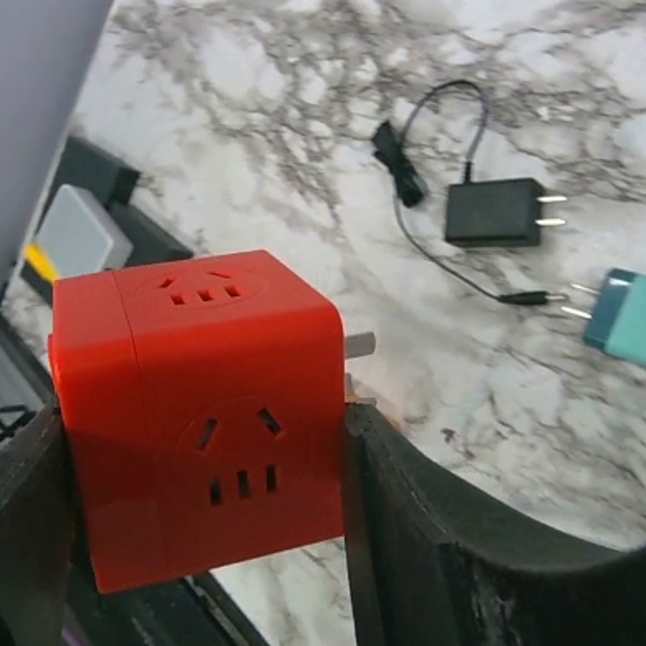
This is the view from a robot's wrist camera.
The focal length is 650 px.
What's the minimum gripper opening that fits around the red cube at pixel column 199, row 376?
It's about 5.5 centimetres across.
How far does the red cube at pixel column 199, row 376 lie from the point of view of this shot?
Roughly 12.6 centimetres.
